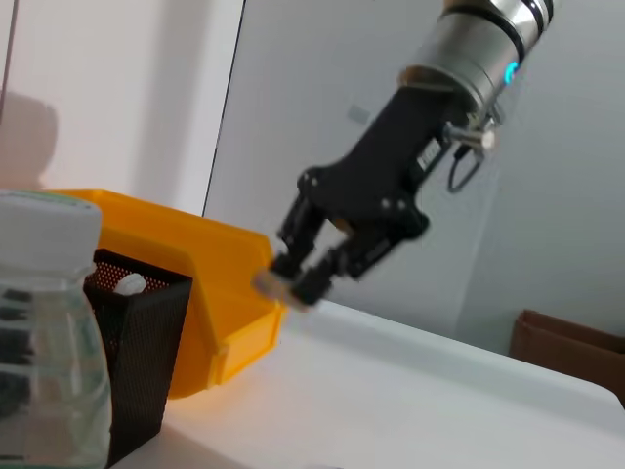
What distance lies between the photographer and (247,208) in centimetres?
90.4

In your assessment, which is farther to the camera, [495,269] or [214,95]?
[495,269]

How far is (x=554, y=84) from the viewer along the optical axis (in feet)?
8.691

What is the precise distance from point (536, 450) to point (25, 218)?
1.616 ft

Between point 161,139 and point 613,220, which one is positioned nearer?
point 161,139

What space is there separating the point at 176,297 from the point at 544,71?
8.709ft

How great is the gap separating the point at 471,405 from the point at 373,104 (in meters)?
0.444

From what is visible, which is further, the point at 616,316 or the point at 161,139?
the point at 616,316

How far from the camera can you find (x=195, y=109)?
2.660 feet

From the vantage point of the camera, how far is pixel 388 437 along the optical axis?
48.4cm

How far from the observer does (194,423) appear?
436 millimetres

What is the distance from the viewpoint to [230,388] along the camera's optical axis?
1.652 feet

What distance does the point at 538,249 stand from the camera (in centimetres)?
277.5

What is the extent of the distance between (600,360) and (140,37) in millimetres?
2352

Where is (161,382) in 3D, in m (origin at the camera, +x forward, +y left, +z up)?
(0.389, 0.094, -0.094)

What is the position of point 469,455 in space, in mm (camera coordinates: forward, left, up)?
(484, -132, -177)

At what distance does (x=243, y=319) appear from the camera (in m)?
0.531
